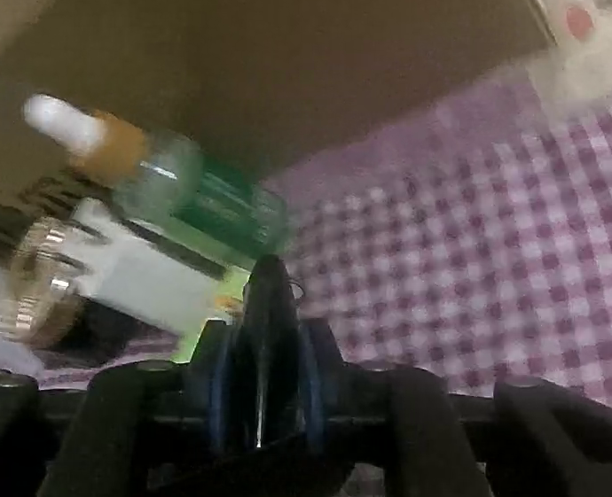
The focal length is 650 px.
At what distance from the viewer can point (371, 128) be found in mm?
232

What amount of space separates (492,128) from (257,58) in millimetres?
77

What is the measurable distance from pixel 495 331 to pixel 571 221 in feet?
0.12

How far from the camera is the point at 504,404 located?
8.9 cm

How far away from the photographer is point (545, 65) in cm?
19.4

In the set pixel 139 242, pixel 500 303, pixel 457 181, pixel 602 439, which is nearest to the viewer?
pixel 602 439

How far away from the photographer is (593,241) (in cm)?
16.5

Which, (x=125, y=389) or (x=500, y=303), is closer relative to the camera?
(x=125, y=389)

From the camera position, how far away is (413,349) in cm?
18.8

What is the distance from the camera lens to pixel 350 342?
0.667 feet

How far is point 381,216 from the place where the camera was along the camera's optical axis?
0.707ft

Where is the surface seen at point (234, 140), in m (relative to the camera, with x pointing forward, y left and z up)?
(0.237, 0.026, 0.039)

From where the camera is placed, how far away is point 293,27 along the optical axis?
0.19 metres

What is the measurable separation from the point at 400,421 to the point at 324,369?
0.84 inches

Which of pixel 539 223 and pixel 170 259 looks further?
pixel 170 259

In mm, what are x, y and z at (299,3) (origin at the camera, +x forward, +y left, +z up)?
(178, 1, 69)

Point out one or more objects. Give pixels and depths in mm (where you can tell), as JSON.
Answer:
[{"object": "light green tube", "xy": [215, 314]}, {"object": "white charger plug", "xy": [139, 275], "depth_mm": 228}, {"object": "green dropper bottle", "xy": [184, 177], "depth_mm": 205}, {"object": "gold round lid", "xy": [37, 283], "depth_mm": 260}]
